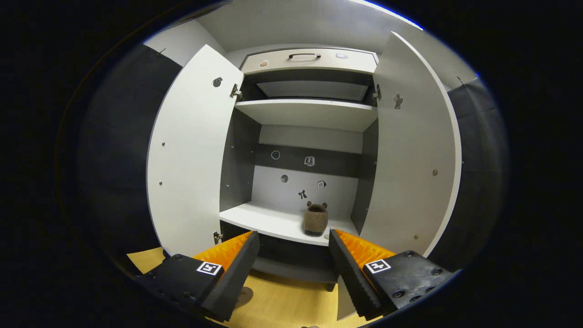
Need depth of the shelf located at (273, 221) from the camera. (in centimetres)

It's 48.4 cm away.

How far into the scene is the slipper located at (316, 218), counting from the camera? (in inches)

Estimated at 16.2 in.

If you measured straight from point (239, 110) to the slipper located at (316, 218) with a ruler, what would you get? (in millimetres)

Approximately 519 mm.

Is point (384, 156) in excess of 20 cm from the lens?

yes

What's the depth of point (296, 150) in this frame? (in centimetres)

Looks like 66.5 cm.

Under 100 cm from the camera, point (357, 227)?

yes

